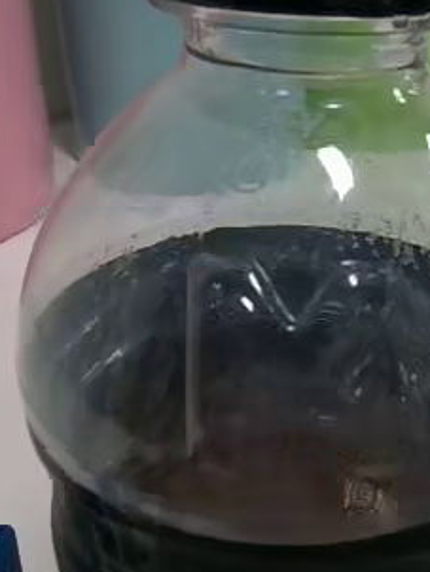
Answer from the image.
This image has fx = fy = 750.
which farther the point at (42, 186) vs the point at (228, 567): point at (42, 186)
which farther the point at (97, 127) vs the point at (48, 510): point at (97, 127)
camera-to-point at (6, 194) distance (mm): 391
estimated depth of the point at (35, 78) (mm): 397
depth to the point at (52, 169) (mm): 434
